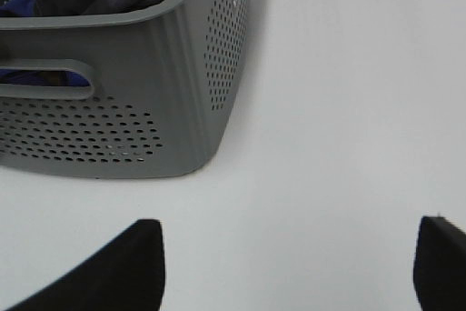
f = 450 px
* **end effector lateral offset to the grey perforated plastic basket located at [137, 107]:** 11.1 cm to the left
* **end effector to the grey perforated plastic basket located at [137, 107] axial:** 22.4 cm
